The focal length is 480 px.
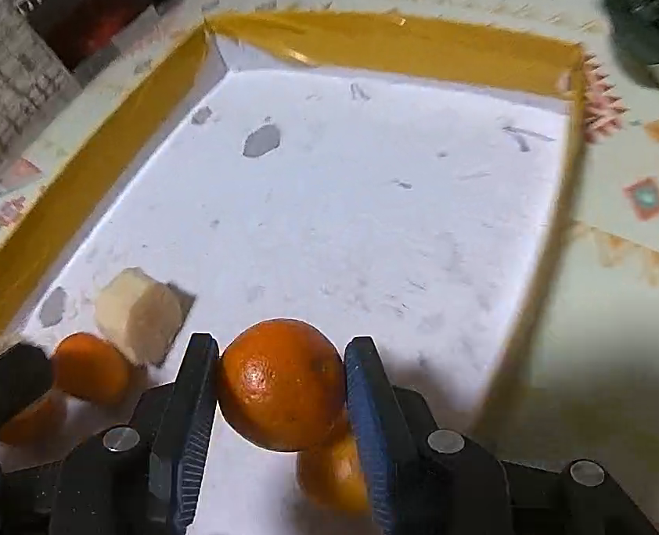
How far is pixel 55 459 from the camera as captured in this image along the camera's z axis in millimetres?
181

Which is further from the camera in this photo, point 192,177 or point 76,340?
point 192,177

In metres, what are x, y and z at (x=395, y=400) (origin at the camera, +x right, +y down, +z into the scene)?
(0.014, 0.028, 0.097)

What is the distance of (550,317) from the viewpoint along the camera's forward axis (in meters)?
0.165

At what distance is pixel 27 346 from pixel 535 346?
0.572 feet

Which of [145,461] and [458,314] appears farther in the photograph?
[458,314]

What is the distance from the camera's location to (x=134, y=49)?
0.381m

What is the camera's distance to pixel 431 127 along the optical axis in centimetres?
22.2

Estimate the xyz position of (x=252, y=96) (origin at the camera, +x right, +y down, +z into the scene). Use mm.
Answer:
(-46, -103, 275)

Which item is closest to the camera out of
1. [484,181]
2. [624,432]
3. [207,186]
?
[624,432]

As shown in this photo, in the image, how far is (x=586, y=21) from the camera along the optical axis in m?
0.240

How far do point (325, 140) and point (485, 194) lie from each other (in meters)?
0.087

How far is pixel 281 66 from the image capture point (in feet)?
0.901

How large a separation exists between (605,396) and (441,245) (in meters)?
0.087

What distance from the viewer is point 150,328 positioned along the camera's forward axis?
18.6cm

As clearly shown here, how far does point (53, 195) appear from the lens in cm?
22.7

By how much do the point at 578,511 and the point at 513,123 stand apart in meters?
0.186
